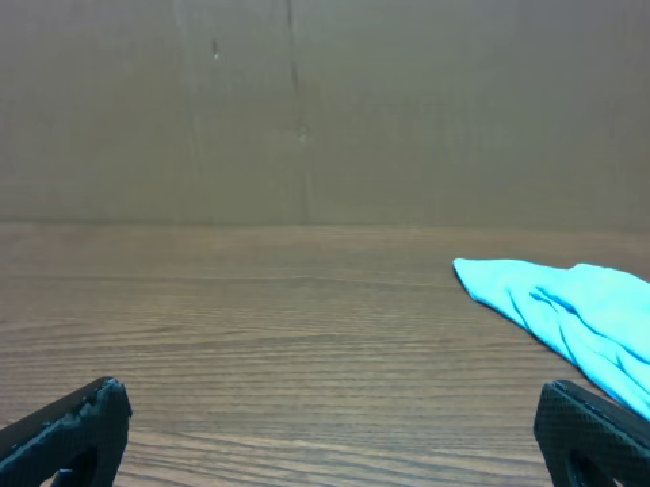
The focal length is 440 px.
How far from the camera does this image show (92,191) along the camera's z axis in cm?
67.4

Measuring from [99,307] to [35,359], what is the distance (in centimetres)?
8.3

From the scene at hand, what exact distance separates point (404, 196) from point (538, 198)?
7.05 inches

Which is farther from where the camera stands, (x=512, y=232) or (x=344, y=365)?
(x=512, y=232)

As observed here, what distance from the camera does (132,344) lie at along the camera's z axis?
41.4 centimetres

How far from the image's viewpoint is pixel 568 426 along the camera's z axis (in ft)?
0.272

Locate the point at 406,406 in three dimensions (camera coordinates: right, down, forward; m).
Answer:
(0.062, 0.123, 0.329)

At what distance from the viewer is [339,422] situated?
319 mm

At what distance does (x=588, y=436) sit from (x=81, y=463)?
9.2 centimetres

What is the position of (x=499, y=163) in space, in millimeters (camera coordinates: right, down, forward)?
(229, -106, 571)

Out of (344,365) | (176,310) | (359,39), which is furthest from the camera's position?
(359,39)

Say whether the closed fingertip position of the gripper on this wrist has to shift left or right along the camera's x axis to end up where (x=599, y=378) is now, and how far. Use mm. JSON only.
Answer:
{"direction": "right", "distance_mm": 212}

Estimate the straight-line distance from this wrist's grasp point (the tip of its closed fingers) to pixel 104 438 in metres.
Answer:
0.046

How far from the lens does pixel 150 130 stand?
24.24 inches

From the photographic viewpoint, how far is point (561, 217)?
0.592 metres

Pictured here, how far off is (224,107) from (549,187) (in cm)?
44.6

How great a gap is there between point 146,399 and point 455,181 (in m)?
0.450

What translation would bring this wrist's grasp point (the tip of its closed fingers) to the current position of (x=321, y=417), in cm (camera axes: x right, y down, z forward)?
(-0.4, 9.4, 22.9)

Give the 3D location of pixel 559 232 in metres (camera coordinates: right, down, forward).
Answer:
(0.318, -0.016, 0.586)

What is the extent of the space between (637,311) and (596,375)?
92mm

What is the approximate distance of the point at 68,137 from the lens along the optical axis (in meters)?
0.638

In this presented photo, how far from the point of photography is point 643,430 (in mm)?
67

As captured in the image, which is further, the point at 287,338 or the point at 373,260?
the point at 373,260

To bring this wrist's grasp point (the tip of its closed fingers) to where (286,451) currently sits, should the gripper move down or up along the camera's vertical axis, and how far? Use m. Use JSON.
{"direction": "down", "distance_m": 0.108}

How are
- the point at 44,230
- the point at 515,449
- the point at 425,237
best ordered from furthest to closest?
the point at 44,230 → the point at 425,237 → the point at 515,449

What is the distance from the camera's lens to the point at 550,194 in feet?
1.902

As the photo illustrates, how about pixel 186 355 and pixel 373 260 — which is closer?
pixel 186 355
